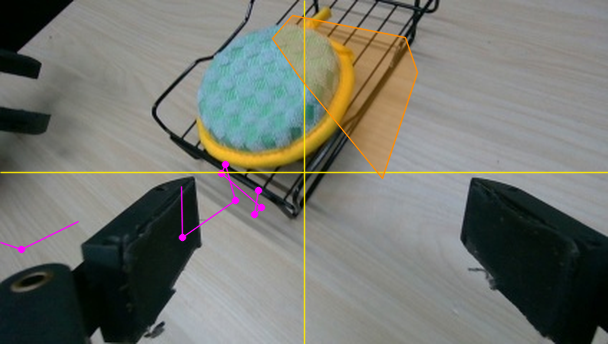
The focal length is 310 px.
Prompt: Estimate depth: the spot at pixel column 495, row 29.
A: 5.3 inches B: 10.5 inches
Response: B

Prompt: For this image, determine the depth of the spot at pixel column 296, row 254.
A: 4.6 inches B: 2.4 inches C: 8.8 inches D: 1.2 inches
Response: C

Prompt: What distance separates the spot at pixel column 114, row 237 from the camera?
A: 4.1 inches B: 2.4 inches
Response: B

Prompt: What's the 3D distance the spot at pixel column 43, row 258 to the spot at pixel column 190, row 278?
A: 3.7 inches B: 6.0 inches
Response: B

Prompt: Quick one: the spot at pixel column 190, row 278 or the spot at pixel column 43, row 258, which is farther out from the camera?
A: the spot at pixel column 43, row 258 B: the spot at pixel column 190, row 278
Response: A

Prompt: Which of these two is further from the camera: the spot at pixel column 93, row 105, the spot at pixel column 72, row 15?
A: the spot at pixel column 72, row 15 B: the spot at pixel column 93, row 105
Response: A

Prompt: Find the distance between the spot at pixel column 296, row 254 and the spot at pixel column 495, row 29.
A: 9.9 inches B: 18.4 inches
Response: A

